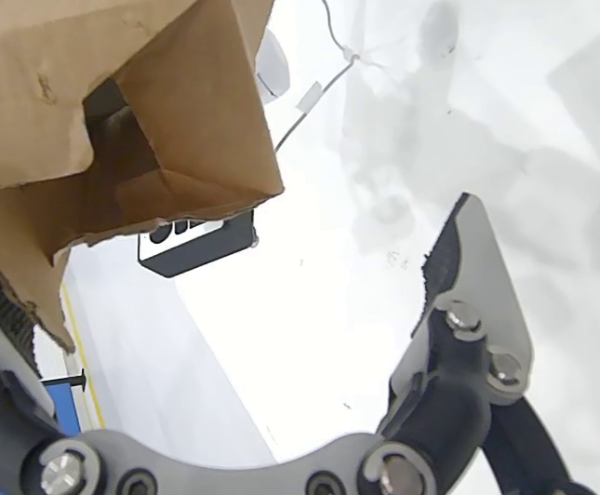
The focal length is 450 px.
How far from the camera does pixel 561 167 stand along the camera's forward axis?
336 mm

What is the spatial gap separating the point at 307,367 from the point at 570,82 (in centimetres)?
37.8

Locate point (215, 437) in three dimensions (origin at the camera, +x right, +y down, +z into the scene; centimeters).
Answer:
(-37.4, 83.3, 204.1)

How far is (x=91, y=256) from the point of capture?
11.792ft

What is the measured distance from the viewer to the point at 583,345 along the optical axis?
1.093 ft

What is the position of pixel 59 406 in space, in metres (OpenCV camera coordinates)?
(-1.820, 1.221, 3.305)

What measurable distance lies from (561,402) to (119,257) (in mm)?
3084

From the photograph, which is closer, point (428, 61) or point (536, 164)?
point (536, 164)

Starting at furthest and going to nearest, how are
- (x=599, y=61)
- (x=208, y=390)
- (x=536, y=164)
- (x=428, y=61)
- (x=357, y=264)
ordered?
1. (x=208, y=390)
2. (x=357, y=264)
3. (x=428, y=61)
4. (x=536, y=164)
5. (x=599, y=61)

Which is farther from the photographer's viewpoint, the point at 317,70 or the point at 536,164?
the point at 317,70

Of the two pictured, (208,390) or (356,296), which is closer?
(356,296)

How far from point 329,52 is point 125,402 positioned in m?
2.906

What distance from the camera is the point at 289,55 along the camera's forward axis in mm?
549

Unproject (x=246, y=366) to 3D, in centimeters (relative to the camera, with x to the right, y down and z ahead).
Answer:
(-7.3, 16.0, 62.8)

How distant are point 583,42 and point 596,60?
0.055 ft

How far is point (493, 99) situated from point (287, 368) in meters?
0.372

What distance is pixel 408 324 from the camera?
43.6 centimetres

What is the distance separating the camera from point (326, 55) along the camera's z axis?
0.503m

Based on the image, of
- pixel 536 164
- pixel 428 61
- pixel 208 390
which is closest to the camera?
pixel 536 164

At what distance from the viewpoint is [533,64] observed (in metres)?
0.343

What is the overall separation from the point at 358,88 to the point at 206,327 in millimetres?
435

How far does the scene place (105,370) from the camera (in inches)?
126.11

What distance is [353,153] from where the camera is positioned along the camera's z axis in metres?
0.478
